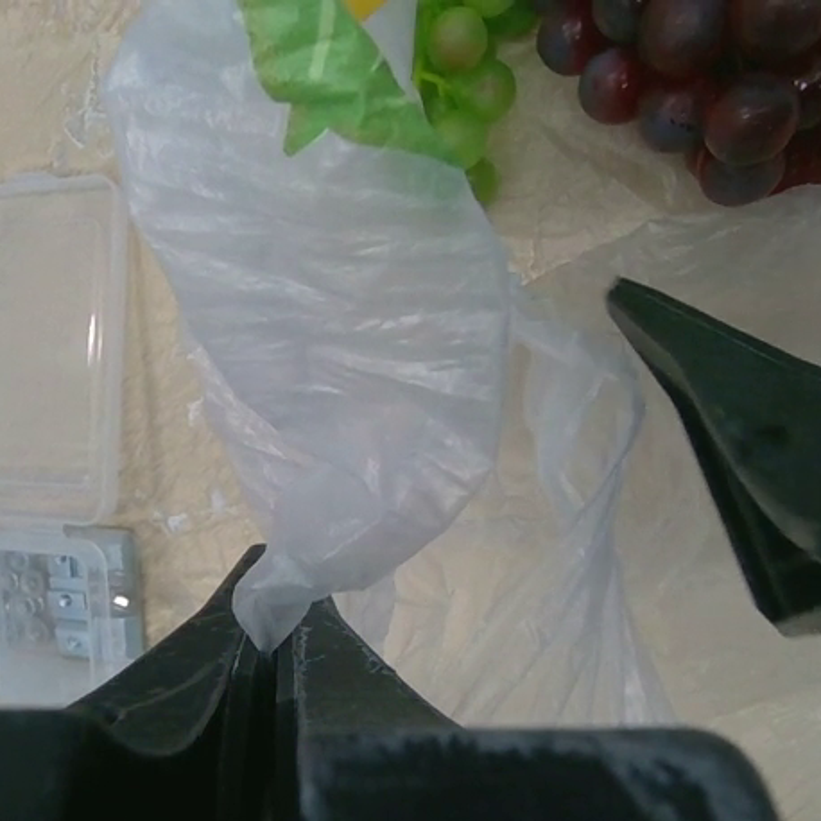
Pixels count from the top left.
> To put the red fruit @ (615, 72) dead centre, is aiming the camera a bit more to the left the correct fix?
no
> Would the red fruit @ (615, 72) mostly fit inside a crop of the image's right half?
yes
